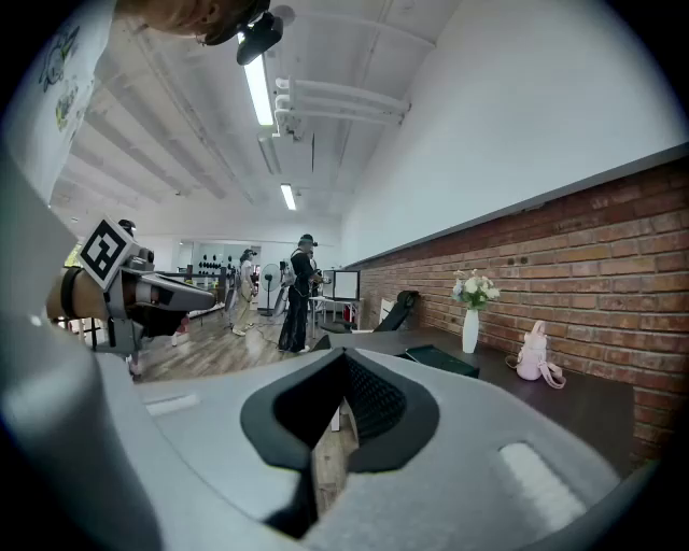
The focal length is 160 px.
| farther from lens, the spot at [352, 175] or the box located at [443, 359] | The spot at [352, 175] |
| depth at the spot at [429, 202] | 1.04 m |
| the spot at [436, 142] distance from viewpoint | 0.88 m |
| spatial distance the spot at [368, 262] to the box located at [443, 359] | 2.29 m |
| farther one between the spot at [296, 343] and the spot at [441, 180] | The spot at [296, 343] |
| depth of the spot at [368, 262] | 2.72 m |
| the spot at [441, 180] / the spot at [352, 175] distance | 2.37 m |
